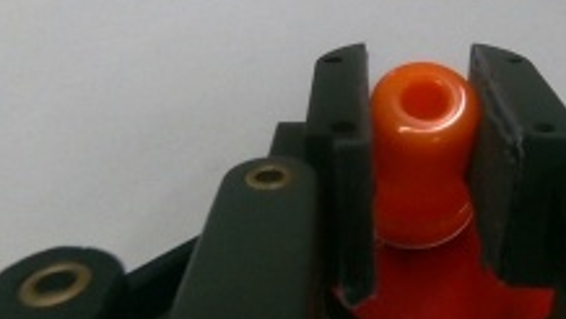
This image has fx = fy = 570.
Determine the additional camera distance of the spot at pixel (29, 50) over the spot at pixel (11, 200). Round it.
Around 1in deeper.
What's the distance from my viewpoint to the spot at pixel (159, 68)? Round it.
I'd say 6in.
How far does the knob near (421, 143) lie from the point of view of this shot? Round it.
I'd say 4in.
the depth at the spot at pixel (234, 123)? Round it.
6in from the camera.
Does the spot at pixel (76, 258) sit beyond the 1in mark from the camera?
Yes.
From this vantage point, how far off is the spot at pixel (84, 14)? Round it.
Estimated at 7in.
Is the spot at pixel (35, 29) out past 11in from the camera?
No.
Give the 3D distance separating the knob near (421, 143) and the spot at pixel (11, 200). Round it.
Straight line: 4in.
